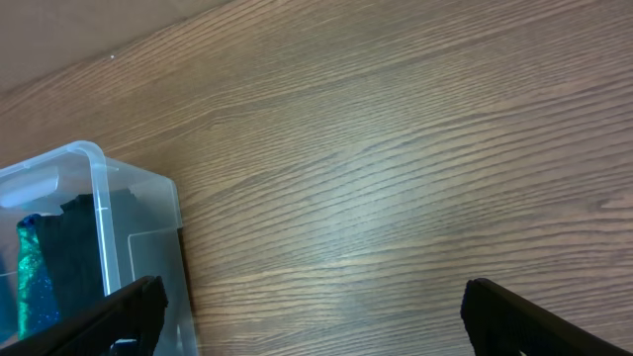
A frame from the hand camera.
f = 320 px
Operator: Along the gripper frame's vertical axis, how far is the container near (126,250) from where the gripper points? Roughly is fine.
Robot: 12 centimetres down.
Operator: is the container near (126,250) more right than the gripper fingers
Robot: No.
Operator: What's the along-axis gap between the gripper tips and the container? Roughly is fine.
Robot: Approximately 18 centimetres.
